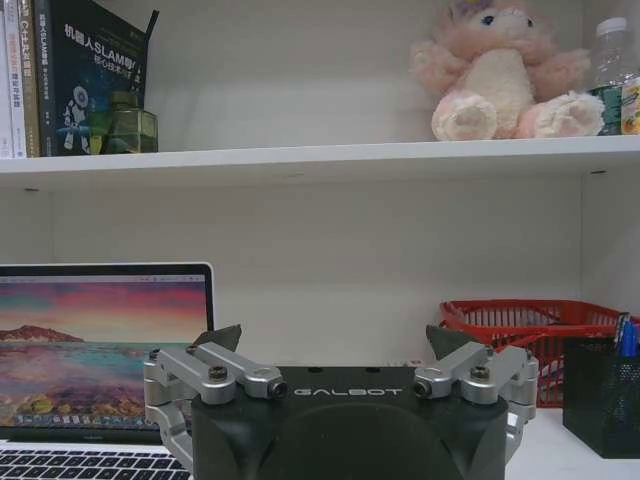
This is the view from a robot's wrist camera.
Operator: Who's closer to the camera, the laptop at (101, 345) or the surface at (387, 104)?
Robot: the laptop at (101, 345)
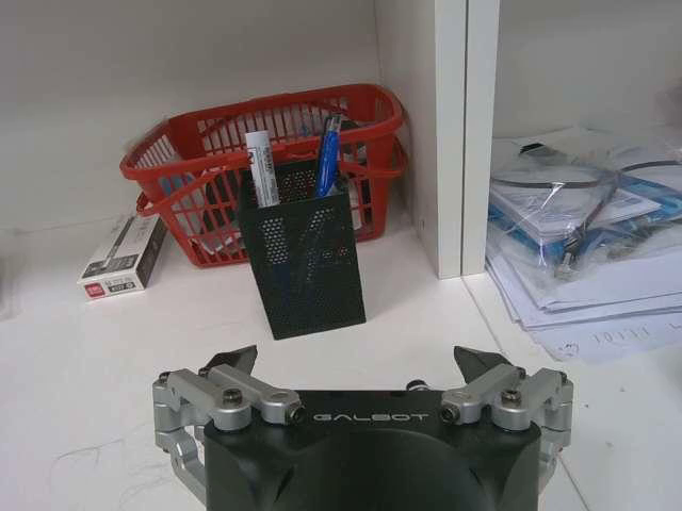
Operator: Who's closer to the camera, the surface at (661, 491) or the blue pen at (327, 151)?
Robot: the surface at (661, 491)
